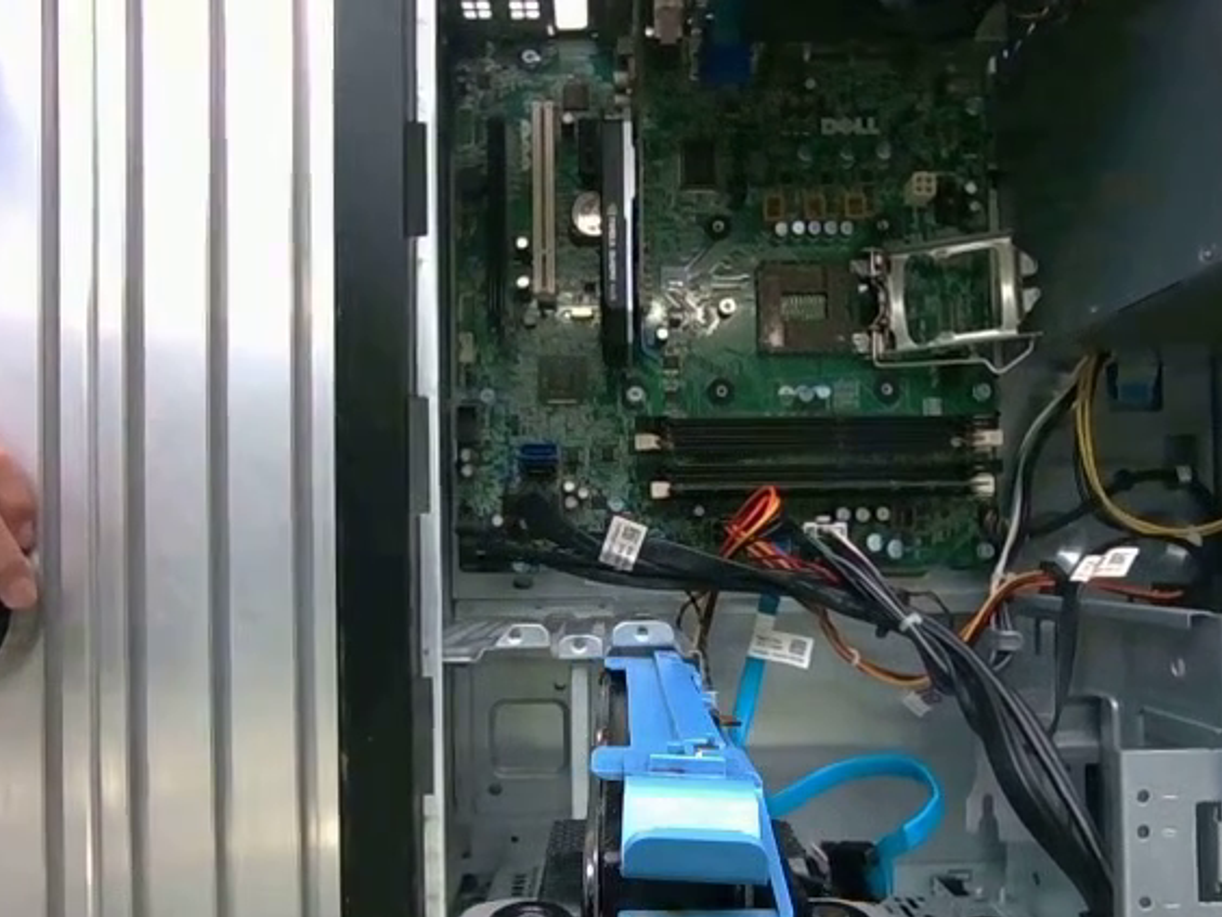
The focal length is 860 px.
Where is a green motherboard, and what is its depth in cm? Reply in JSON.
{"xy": [761, 178], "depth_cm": 39.0}
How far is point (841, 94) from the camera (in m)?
0.391
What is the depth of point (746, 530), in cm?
32.3
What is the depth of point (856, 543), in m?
0.380
